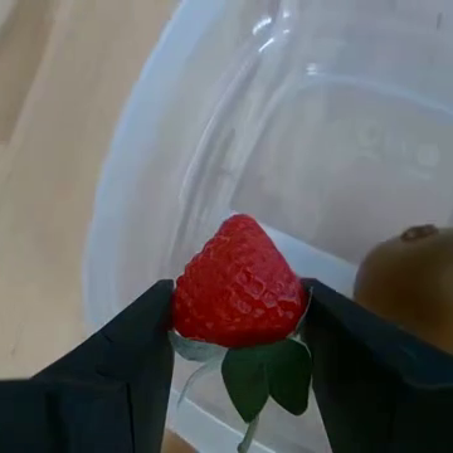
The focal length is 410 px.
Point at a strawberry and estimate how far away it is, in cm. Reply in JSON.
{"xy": [238, 297], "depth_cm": 8.3}
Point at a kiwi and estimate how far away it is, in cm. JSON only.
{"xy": [448, 281], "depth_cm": 10.0}
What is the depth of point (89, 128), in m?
0.173
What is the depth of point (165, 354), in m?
0.085
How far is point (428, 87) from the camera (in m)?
0.156
